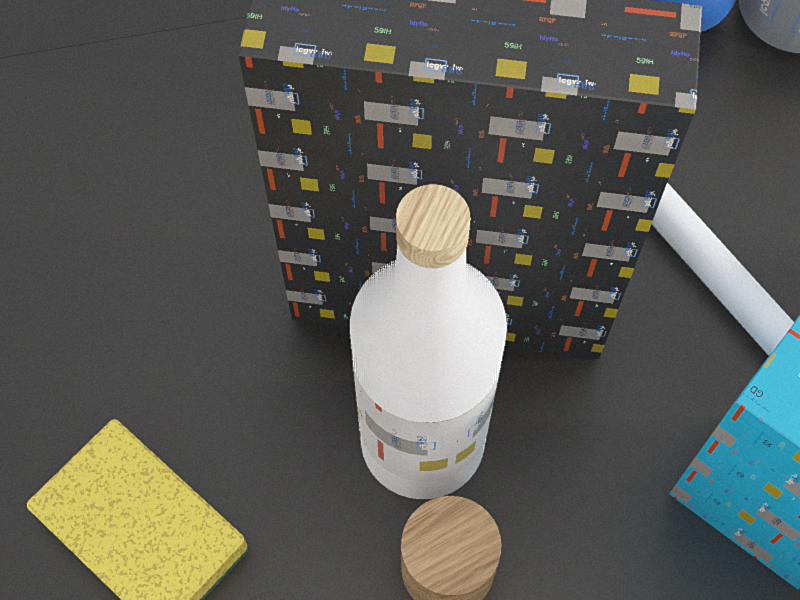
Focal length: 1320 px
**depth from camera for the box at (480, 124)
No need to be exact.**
59 centimetres

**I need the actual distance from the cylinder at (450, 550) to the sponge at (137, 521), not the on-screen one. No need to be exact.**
18 centimetres

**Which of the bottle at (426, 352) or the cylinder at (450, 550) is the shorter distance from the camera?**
The bottle

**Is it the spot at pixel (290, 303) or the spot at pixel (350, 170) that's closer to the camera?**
The spot at pixel (350, 170)

